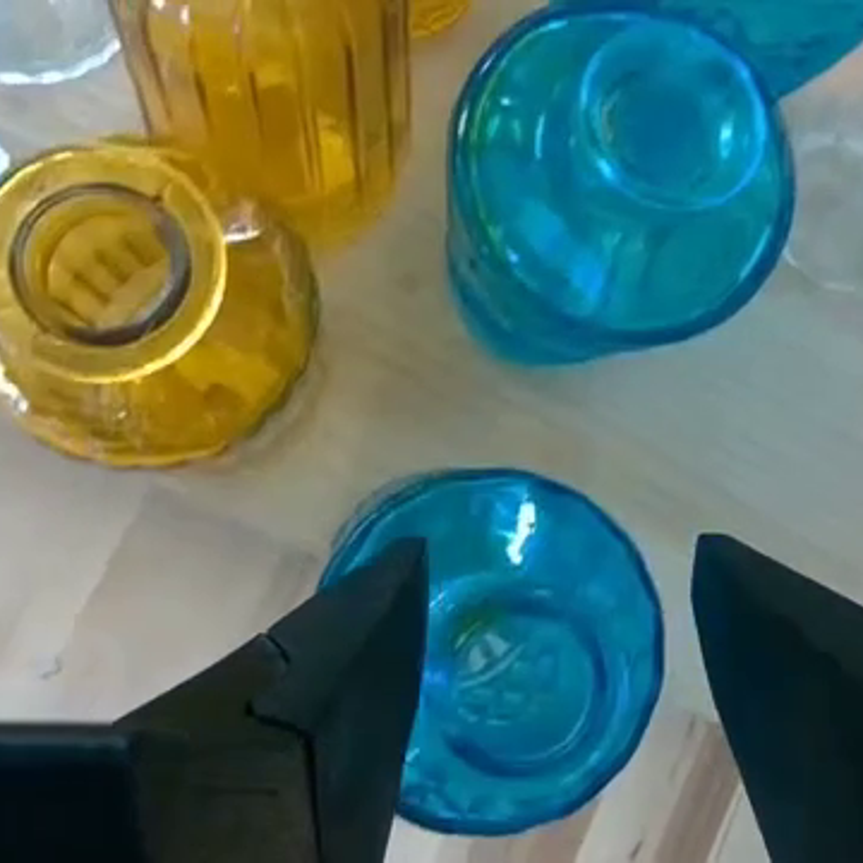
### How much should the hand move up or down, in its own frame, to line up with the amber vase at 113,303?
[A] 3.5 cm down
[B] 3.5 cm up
B

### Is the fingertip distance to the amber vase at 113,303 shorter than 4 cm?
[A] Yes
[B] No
B

